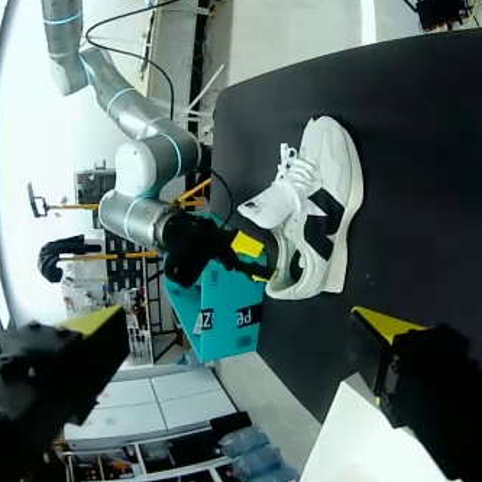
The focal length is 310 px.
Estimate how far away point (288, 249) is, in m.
0.493
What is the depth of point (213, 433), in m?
2.337
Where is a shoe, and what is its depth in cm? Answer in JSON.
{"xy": [309, 206], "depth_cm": 43.1}
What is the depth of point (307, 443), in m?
1.664
